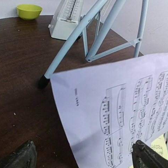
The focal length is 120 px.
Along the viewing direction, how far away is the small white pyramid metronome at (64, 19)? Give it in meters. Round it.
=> Approximately 0.35 meters
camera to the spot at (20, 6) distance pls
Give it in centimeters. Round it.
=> Approximately 39 centimeters
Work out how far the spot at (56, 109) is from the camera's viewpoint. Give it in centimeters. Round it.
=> Approximately 21 centimeters
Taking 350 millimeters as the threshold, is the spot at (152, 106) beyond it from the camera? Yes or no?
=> No
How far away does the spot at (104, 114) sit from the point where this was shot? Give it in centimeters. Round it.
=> Approximately 12 centimeters
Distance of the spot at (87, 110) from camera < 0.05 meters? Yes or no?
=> No
